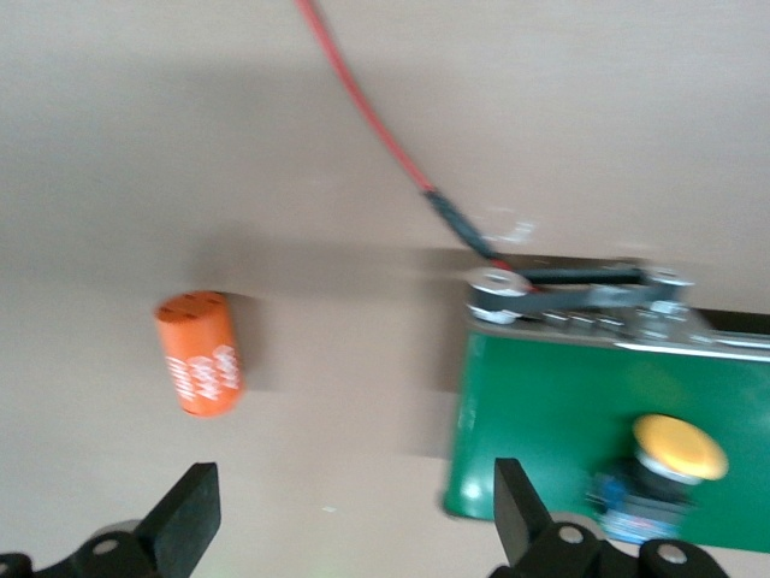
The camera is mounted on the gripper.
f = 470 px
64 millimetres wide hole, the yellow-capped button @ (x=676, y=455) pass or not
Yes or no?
yes

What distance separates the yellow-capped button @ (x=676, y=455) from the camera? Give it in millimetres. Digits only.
253

